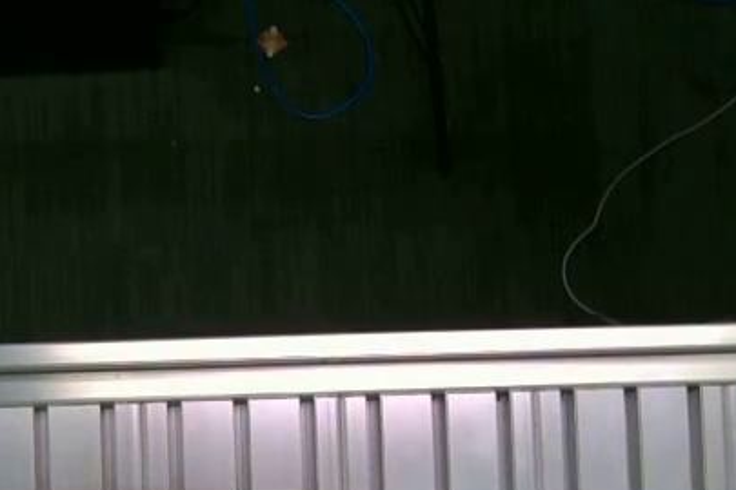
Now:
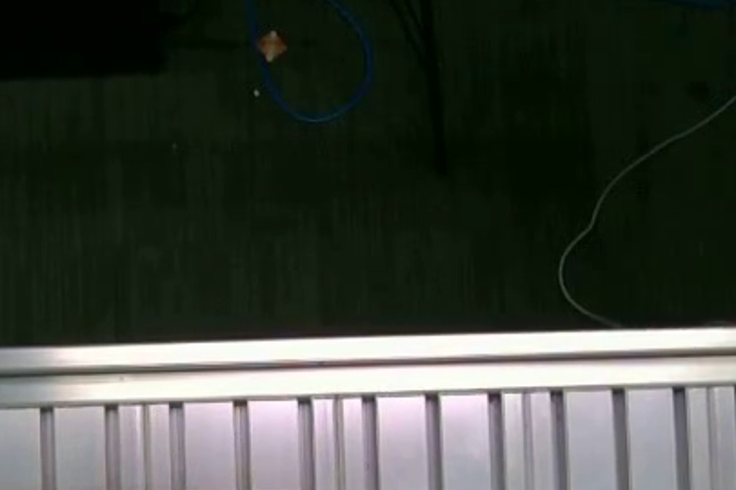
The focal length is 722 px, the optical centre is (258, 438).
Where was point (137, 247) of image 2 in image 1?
[136, 245]
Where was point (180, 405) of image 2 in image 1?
[178, 404]
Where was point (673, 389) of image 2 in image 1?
[687, 387]
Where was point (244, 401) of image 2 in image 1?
[244, 400]
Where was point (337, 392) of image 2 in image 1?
[340, 391]
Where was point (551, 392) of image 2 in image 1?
[561, 391]
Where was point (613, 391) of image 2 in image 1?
[625, 389]
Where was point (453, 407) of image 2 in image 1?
[460, 405]
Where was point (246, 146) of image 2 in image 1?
[246, 143]
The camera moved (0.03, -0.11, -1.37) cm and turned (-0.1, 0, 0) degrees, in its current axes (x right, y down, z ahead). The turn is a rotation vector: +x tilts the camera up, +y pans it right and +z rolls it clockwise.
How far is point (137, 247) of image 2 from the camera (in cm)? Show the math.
In image 1: (136, 245)
Lens distortion: small
With the camera's turn undone = (136, 245) rotated by (0.1, 0, 0) degrees = (136, 244)
Disparity in y = 244 - 247 = -3 px, too small to triangulate
Estimated depth ~ 127.7 cm
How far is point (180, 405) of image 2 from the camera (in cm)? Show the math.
In image 1: (178, 404)
Lens distortion: small
With the camera's turn undone = (178, 404) rotated by (0.1, 0, 0) degrees = (178, 403)
Disparity in x = 178 - 180 = -2 px, too small to triangulate
Estimated depth ~ 44.3 cm
